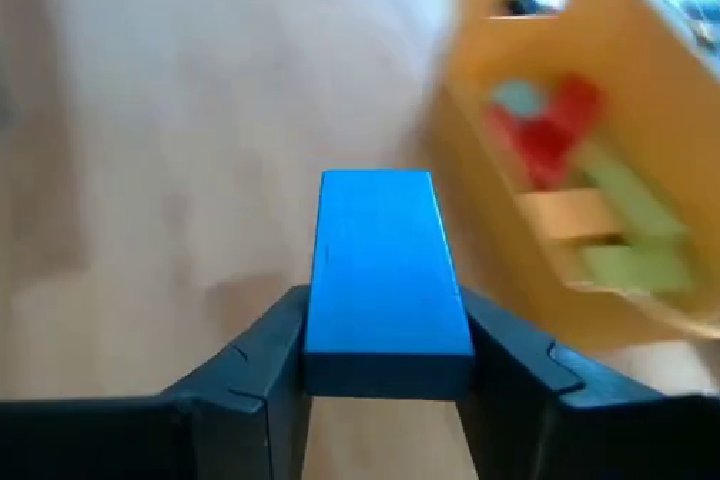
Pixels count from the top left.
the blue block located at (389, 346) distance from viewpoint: 7.9 cm
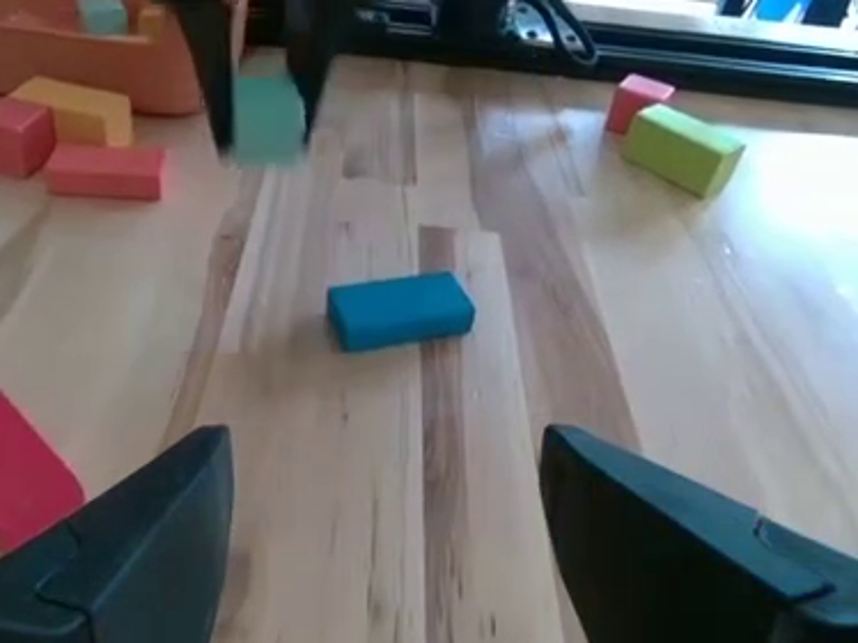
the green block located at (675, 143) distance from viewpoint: 44.9 cm
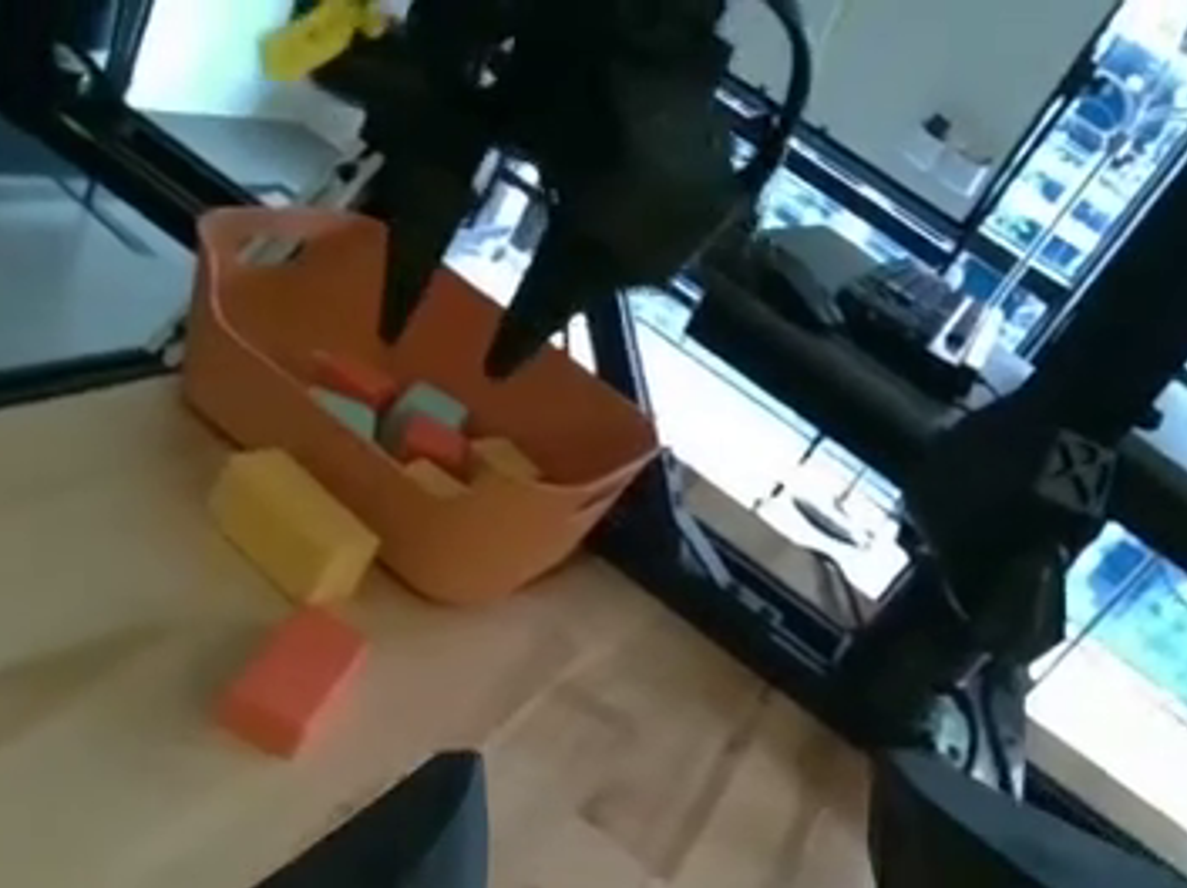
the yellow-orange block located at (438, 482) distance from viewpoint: 44.6 cm
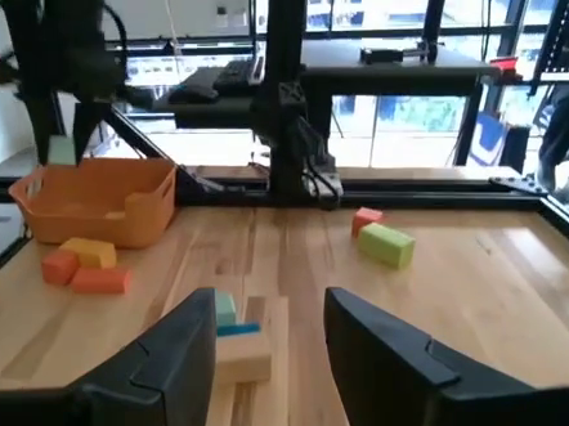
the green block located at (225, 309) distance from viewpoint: 39.4 cm
